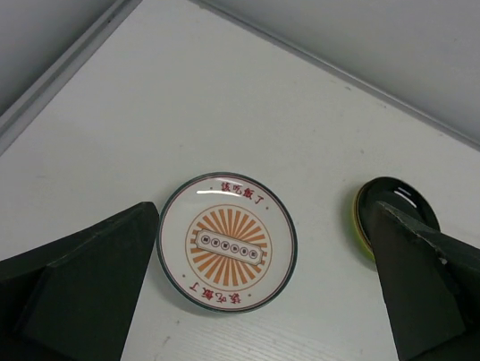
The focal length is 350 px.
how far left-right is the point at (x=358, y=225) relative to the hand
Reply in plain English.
0.129 meters to the right.
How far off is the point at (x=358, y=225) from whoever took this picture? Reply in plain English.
About 0.509 meters from the camera.
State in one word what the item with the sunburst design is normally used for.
Eating
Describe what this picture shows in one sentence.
Seen between two dark gripper fingers, a round white plate with red Chinese characters and an orange sunburst design lies on a white surface, with a round object with a black interior to its right.
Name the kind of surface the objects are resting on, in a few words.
A plain white surface
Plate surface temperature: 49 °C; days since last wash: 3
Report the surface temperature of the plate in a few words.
49 °C
